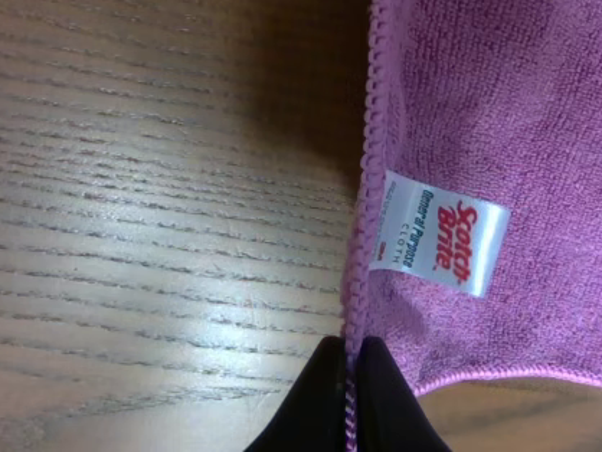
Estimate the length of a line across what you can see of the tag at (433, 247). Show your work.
Actual size ≈ 2.6 cm
Endpoints: (426, 279), (448, 192)
Apparent size = √((448 - 426)² + (279 - 192)²) = 90 px
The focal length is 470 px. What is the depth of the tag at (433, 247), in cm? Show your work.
Depth = focal length · actual size / apparent size = 470 · 2.6 / 90 = 13.6 cm
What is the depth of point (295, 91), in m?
0.123
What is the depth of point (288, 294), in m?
0.142
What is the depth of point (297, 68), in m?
0.121
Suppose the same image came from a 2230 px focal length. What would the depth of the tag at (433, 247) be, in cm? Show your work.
Depth = focal length · actual size / apparent size = 2230 · 2.6 / 90 = 64.4 cm
